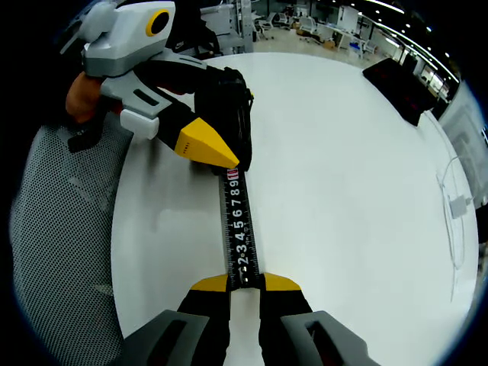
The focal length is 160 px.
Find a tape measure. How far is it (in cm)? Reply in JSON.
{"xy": [242, 268], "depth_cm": 10.5}
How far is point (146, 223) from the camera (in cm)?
14.5
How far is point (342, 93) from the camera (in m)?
0.219
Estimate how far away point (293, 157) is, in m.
0.165
